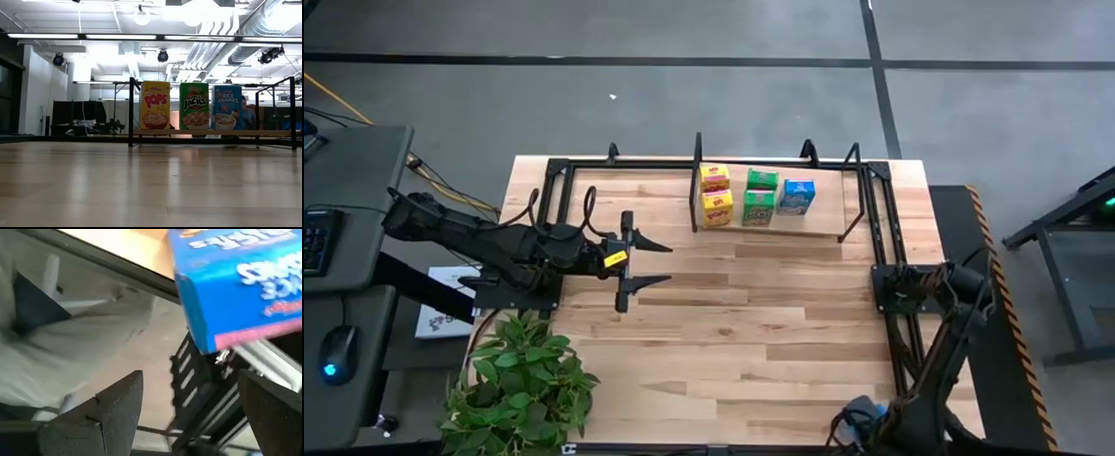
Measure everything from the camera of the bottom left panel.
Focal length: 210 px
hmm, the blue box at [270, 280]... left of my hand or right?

Right

